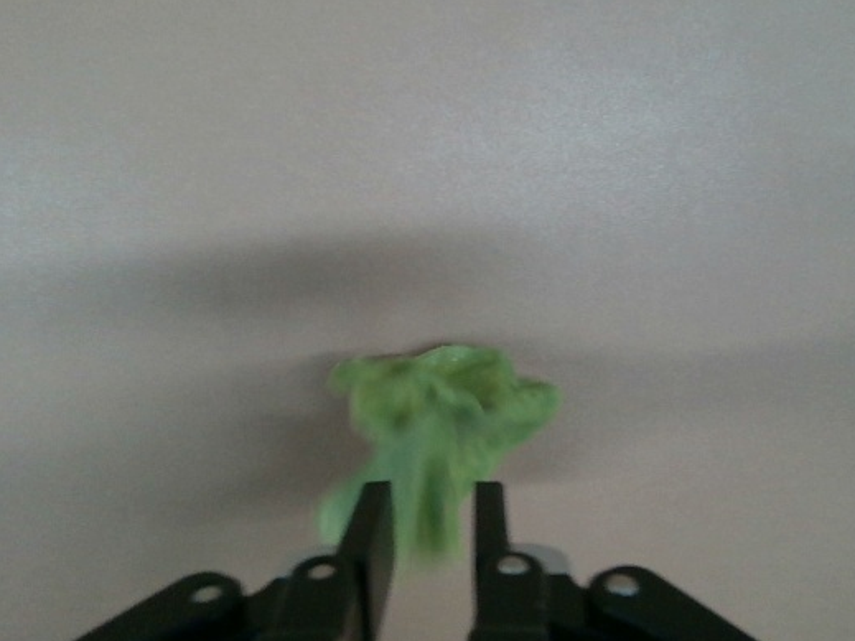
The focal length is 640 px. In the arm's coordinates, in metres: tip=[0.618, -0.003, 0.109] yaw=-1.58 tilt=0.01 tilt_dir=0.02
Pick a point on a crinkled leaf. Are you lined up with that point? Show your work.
Crinkled leaf: at (447, 399)
Going straight down, the gripper lands at: (438, 470)
Gap right in the image ~ 0.003 m
Gap up in the image ~ 0.019 m
Image right, in the arm's axes = (cos(yaw), sin(yaw)) = (cos(-1.58), sin(-1.58)) = (-0.009, -1.000)
Image up, in the arm's axes = (-sin(yaw), cos(yaw)) = (1.000, -0.009)
Move = gap right * image right + gap up * image up = 0.003 * (-0.009, -1.000) + 0.019 * (1.000, -0.009) = (0.019, -0.003) m
New position = tip + move = (0.618, -0.003) + (0.019, -0.003) = (0.637, -0.006) m
Length of the move = sqrt(0.019**2 + (-0.003)**2) = 0.019 m
Lined up (within 0.02 m)? 0.019 < 0.02, so yes
